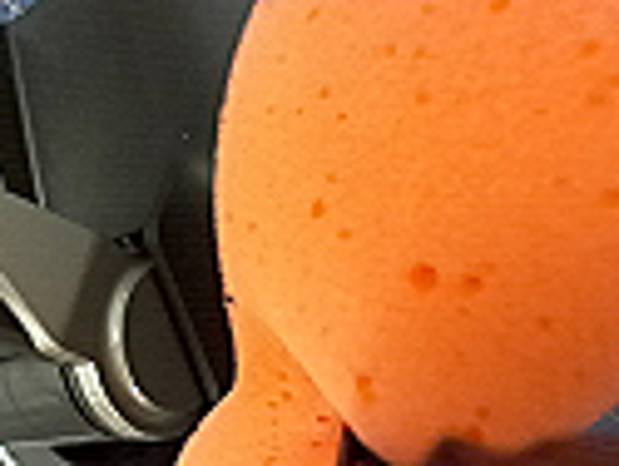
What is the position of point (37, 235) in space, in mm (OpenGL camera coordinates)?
(-151, -1, -241)

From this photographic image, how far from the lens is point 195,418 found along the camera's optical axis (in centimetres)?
28.3

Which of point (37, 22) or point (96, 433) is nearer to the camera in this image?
point (96, 433)

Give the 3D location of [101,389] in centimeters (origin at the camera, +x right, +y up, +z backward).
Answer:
(-11.8, -8.9, -24.6)

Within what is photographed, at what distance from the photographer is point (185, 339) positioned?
284mm

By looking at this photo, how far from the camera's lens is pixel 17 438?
28.9 centimetres

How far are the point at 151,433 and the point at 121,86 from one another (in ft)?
0.896

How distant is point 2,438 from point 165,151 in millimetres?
234

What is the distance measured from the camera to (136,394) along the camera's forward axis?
0.253 m

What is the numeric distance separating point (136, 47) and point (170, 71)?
0.078 meters

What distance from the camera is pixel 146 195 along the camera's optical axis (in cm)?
36.8

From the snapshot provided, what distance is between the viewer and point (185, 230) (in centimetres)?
29.1

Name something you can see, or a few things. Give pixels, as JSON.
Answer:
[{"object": "orange sponge", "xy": [467, 210]}]

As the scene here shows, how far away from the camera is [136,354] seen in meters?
0.257

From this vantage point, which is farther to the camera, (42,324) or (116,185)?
(116,185)

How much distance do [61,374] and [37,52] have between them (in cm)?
32.4

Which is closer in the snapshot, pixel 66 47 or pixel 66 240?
pixel 66 240

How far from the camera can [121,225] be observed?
1.263ft
